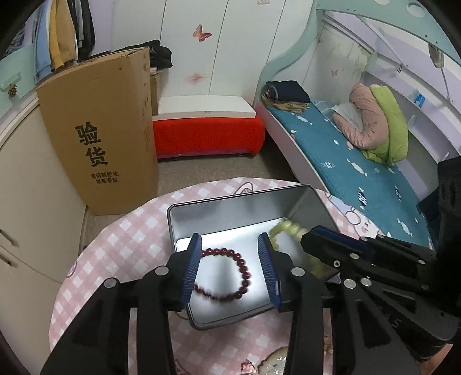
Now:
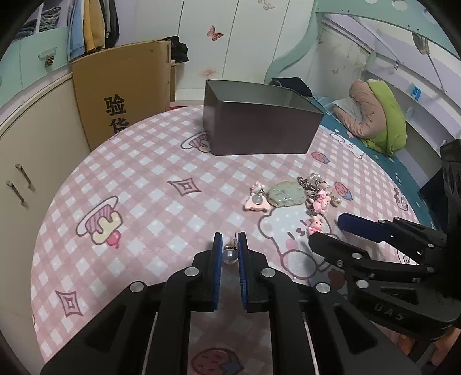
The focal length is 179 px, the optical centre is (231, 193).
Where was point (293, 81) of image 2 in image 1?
[289, 85]
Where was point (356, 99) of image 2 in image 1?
[357, 105]
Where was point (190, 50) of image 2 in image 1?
[174, 54]
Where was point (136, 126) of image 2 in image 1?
[93, 253]
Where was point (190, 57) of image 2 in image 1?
[174, 62]
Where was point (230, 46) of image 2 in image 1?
[220, 47]
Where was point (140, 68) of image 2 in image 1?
[110, 91]
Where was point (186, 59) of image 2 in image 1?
[170, 65]
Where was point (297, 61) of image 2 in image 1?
[294, 63]
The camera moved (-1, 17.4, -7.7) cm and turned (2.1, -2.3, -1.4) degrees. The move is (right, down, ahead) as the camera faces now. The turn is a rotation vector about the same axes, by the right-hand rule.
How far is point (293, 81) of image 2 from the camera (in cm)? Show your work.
Same point in image 1: (289, 85)
Lens distortion: too large to triangulate
Estimated depth ≈ 121.3 cm
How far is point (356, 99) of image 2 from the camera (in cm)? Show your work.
Same point in image 1: (357, 105)
Lens distortion: too large to triangulate
Estimated depth ≈ 110.7 cm
